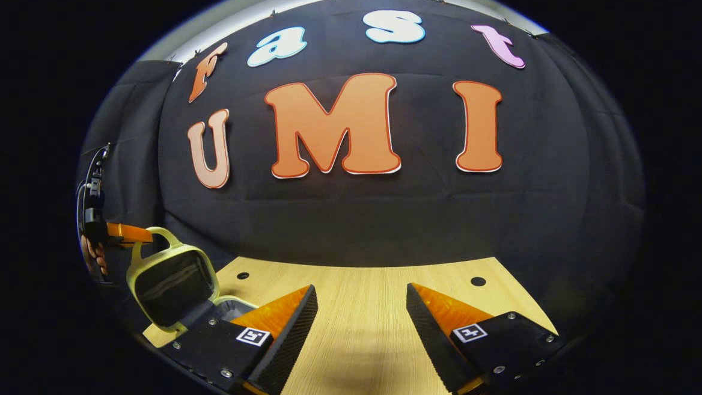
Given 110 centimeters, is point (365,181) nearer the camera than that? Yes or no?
Yes
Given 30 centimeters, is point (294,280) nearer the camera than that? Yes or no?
No
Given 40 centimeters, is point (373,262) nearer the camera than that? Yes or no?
No
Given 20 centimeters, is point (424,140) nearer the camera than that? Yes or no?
No
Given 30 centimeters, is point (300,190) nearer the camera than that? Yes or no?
No
